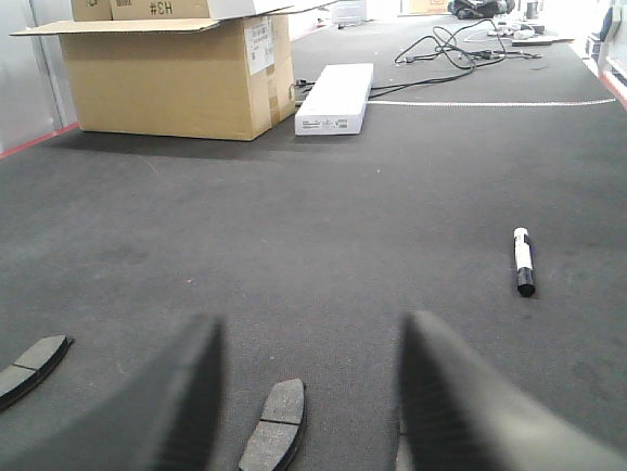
In terms of distance to the camera, which is greater: pixel (389,202) or pixel (89,99)? Answer: pixel (89,99)
Which one is less deep in the scene, pixel (225,30) or pixel (260,221)? Answer: pixel (260,221)
Pixel (342,150) — depth? In centimetres, please. Leave out the unit. Answer: 104.2
Estimate the true distance between pixel (225,30) and pixel (260,221). In centimetres, please. Leave out the unit. Answer: 46.7
What's the z-distance of pixel (112,236) from the camera? In centimetres, please. Leave out the unit. Answer: 76.1
